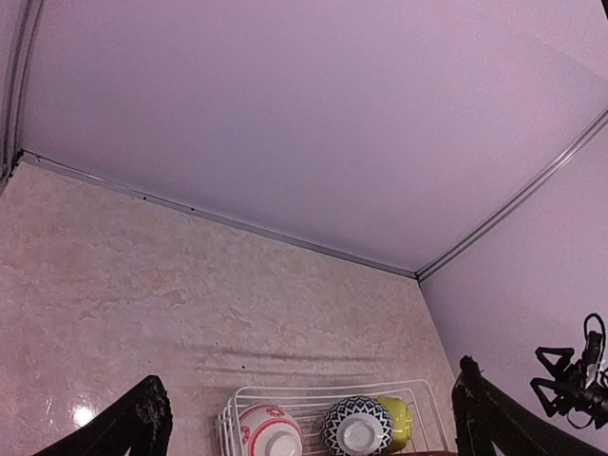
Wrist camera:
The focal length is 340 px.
Q1. From where this photo was taken, how far away is the black-and-white bowl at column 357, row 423, in inches? Tell me briefly.
A1. I'd estimate 16.7 inches.

Q2. How far does the black-and-white bowl sit to either side of the jaws, in inches? Tell me briefly.
A2. Estimate: 3.0 inches to the right.

Q3. Quick one: in the hand's frame, is the black-and-white bowl up or down from the tool line, and how far, in inches? Tell me briefly.
A3. I'd say 13.8 inches down.

